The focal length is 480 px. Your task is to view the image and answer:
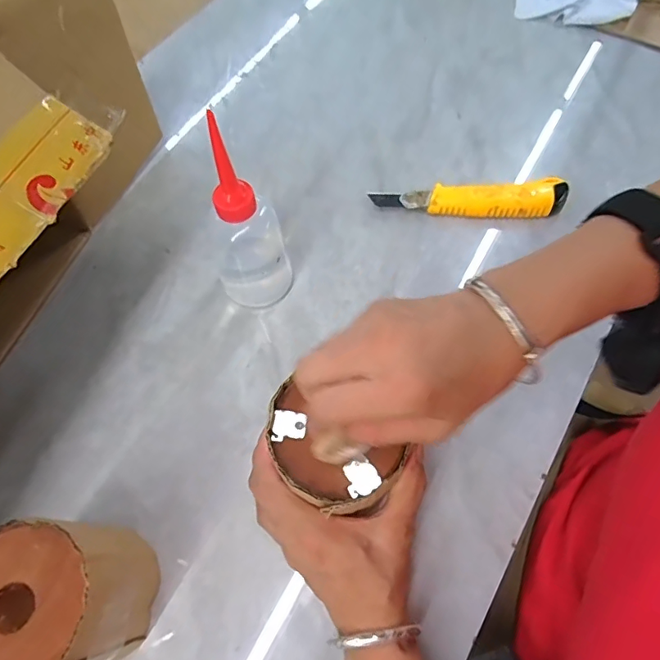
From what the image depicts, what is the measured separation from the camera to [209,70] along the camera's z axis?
0.582 metres

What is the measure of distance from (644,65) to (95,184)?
0.629 meters

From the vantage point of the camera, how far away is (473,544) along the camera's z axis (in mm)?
344

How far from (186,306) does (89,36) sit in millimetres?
230

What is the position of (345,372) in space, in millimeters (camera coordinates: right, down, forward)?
(7, 20, 229)

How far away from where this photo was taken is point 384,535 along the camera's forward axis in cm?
28.7

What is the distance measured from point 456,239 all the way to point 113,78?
0.340 meters

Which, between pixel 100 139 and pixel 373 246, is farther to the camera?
pixel 373 246

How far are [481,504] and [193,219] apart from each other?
361mm

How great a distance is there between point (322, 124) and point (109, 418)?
1.208ft

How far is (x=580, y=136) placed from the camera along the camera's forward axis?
0.516 m

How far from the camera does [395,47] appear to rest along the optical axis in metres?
0.580

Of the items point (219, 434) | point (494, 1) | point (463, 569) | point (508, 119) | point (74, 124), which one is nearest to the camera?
point (74, 124)

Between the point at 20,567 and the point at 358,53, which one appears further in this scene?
the point at 358,53

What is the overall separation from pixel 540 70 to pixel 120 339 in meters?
0.554

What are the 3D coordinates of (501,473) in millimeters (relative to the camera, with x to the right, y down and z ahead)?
(131, 109, 365)

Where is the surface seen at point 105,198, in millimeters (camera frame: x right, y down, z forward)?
(-217, -127, 464)

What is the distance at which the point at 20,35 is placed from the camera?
34.1cm

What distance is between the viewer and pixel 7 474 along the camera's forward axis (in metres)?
0.369

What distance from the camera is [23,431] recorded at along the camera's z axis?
0.387 m

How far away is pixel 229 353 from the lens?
411 mm

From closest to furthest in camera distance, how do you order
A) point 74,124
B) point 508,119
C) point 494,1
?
point 74,124, point 508,119, point 494,1

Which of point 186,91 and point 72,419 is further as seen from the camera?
point 186,91
